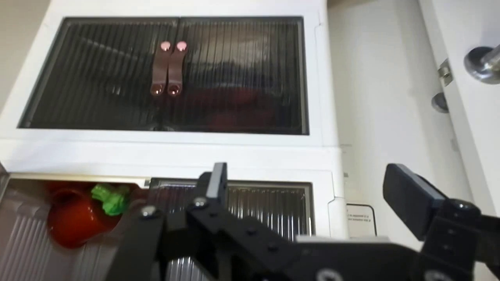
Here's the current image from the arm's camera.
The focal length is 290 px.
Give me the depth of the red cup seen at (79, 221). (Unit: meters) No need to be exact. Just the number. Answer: 0.48
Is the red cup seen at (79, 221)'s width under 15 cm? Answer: yes
